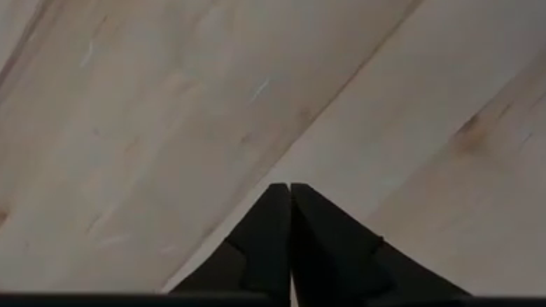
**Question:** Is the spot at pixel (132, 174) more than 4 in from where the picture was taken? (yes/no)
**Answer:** yes

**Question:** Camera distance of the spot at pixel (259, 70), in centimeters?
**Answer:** The camera is 19.9 cm from the spot at pixel (259, 70).

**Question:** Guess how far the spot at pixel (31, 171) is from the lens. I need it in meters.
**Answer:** Maybe 0.238 m.

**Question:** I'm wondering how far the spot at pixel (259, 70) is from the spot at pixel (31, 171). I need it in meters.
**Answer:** About 0.138 m.

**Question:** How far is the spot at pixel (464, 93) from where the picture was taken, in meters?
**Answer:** The depth is 0.184 m.

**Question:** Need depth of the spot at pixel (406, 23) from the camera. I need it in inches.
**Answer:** Maybe 7.2 in.

